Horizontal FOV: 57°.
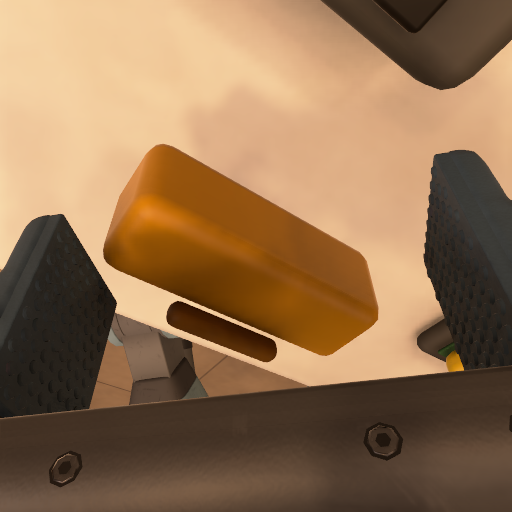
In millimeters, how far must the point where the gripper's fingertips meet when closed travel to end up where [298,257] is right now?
20

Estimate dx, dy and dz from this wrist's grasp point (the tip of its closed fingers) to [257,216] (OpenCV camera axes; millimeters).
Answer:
(1, -7, 13)

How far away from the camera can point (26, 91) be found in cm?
20.2

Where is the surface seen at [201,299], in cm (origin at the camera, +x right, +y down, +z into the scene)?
(-1.7, 1.3, 14.4)

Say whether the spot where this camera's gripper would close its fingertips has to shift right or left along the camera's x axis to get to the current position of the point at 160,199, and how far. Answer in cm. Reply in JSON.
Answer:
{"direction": "left", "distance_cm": 2.4}

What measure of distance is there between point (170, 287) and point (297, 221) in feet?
0.158

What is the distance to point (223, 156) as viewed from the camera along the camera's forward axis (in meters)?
0.227

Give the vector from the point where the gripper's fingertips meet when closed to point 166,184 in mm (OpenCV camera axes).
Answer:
(-23, -14, -5)

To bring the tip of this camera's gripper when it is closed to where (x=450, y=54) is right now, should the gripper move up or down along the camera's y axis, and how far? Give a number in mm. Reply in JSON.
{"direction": "up", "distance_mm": 53}

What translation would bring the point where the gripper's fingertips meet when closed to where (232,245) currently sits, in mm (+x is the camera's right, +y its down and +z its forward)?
(-6, 2, 0)

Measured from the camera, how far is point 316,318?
0.496ft

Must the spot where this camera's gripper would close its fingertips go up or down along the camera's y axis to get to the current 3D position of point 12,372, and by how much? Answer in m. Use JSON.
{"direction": "down", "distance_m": 0.029}

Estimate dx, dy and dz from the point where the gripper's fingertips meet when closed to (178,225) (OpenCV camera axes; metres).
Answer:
(-0.020, -0.003, -0.007)

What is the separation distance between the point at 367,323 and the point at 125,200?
86 mm

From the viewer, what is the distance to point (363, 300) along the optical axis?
0.153 metres

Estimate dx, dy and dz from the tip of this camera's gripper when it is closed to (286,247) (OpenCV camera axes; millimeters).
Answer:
(10, 2, 12)

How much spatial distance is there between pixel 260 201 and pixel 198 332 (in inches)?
1.81

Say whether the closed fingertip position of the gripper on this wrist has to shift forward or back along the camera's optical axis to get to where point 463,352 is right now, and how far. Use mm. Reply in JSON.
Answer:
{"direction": "back", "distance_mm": 22}

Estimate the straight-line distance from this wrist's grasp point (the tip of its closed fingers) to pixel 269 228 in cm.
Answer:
1.5

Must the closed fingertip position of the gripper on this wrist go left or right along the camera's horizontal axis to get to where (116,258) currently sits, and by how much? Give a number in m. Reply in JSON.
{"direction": "left", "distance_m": 0.038}
